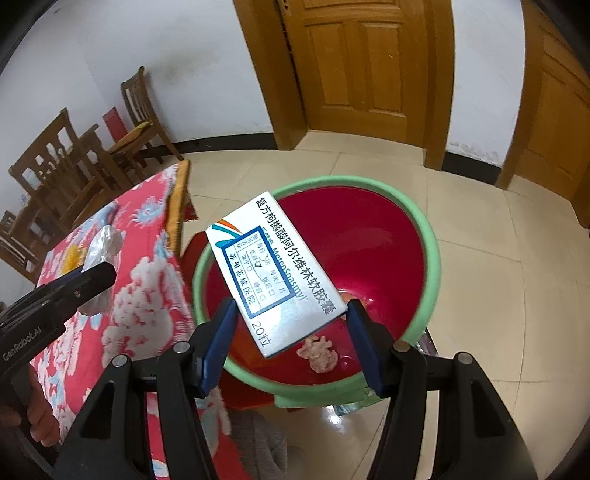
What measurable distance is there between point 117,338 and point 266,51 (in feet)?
4.26

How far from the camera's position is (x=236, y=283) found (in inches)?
4.75

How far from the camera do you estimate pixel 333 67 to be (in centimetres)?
98.9

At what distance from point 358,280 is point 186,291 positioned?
297 millimetres

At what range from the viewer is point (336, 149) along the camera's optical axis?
1244 mm

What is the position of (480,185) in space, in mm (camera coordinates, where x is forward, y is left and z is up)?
(864, -993, 314)

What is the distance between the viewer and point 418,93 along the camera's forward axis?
87.2 centimetres

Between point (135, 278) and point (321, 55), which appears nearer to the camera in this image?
point (135, 278)

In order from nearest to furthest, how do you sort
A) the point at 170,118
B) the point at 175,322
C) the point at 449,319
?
the point at 175,322
the point at 449,319
the point at 170,118

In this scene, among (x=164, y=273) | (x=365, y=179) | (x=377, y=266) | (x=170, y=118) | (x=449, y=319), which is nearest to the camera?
(x=164, y=273)

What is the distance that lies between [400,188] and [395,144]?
40.8cm

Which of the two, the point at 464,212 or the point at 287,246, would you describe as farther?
the point at 464,212

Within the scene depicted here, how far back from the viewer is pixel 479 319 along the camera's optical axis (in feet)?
1.80

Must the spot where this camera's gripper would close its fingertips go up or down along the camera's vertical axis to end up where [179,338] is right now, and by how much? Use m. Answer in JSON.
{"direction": "down", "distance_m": 0.045}

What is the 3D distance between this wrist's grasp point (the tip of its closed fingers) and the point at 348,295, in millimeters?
286

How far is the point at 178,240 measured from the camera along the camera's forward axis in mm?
248

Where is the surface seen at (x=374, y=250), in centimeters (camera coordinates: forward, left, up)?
(31.5, -11.9, -0.9)

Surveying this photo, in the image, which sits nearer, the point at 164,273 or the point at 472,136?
the point at 164,273

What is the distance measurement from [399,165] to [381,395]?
1227 millimetres

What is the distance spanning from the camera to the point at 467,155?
32.75 inches

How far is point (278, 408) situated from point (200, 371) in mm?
653

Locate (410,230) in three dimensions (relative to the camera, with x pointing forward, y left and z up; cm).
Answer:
(20.1, -11.6, 1.4)

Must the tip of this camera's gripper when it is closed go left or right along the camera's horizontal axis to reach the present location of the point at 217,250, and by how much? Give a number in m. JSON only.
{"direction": "left", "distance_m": 0.047}

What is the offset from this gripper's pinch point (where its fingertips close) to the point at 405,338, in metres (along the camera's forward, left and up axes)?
(0.008, -0.079, -0.030)

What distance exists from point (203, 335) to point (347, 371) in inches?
12.97

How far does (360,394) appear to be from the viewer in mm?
144

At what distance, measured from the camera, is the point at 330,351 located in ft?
1.18
